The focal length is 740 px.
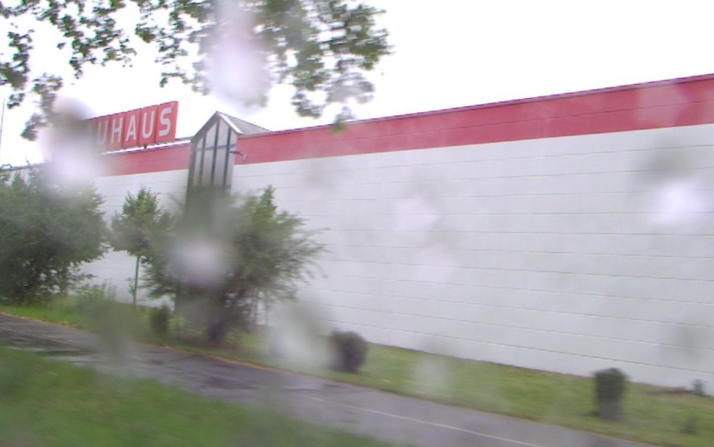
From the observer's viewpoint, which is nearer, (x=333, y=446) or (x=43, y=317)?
(x=333, y=446)

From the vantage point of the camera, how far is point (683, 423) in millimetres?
12510

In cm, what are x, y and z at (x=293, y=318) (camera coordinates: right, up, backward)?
(-287, -415, -3322)

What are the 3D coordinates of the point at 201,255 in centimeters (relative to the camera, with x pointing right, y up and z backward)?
(-382, -79, -1845)

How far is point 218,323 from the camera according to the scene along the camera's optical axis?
17.3m

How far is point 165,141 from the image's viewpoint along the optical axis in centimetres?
4346

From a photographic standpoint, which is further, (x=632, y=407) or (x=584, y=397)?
(x=584, y=397)

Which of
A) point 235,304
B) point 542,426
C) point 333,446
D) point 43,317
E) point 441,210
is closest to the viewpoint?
point 333,446

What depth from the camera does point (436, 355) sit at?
26.3 metres

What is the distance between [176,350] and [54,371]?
6.23 meters

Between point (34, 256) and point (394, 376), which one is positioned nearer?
point (394, 376)

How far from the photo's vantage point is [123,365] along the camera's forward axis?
13181 mm

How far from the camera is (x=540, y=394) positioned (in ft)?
48.2

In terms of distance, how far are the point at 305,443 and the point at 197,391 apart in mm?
3182

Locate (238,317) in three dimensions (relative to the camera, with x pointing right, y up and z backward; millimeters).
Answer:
(-2905, -2205, -18048)

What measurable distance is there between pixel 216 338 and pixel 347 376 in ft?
15.1

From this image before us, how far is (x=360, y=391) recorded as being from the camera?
41.7ft

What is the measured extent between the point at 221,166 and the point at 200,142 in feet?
8.44

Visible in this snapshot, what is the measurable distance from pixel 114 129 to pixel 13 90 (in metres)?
34.5

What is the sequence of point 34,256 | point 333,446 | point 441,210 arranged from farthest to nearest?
point 441,210, point 34,256, point 333,446

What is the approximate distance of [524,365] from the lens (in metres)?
24.4

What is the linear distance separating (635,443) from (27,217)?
18.8 metres

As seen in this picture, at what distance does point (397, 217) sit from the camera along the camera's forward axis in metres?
29.6
